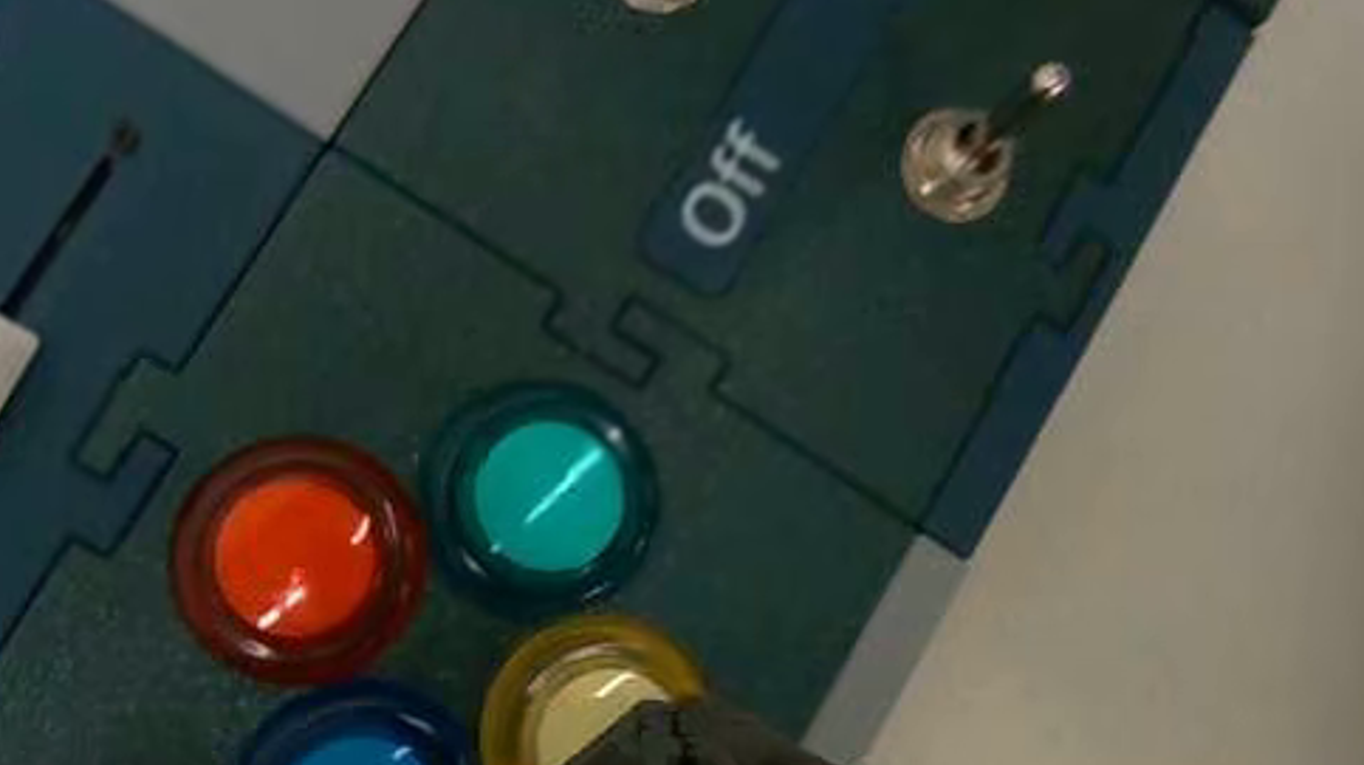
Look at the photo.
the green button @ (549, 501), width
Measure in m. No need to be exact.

0.02 m.

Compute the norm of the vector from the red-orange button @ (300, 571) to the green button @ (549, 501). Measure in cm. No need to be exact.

3 cm.

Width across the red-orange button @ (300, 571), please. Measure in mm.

32 mm.

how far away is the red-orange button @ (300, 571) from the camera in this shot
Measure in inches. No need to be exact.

6 in.

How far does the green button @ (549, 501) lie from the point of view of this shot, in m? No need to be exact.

0.16 m.

